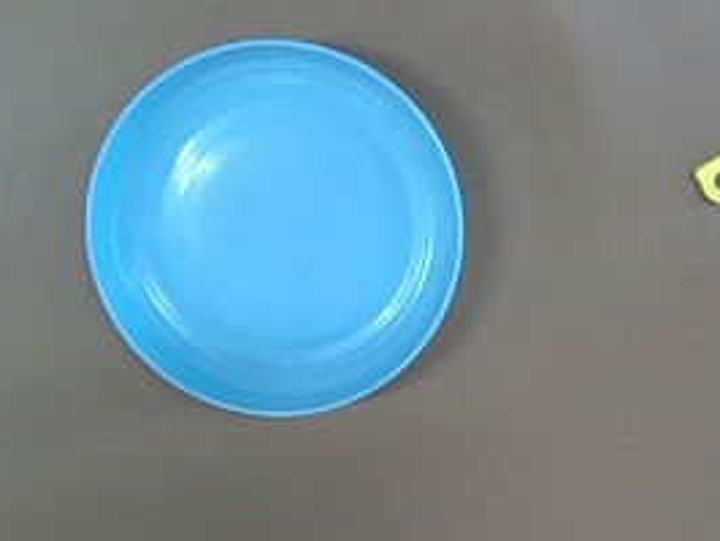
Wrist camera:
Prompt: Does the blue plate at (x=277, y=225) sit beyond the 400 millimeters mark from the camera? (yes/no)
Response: Yes.

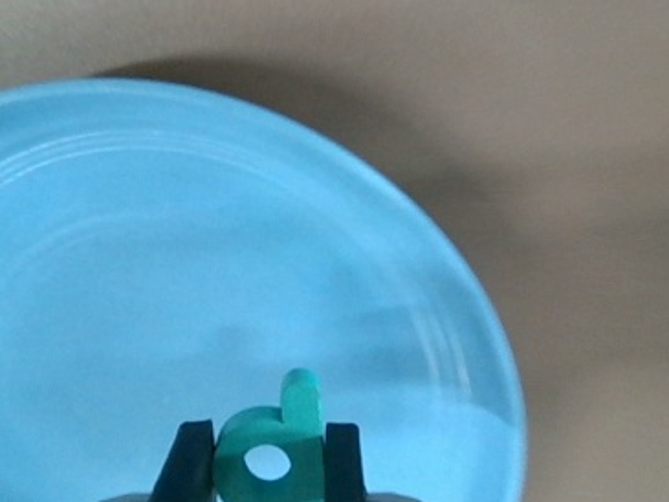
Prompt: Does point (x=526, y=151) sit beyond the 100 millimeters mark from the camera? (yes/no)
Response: Yes.

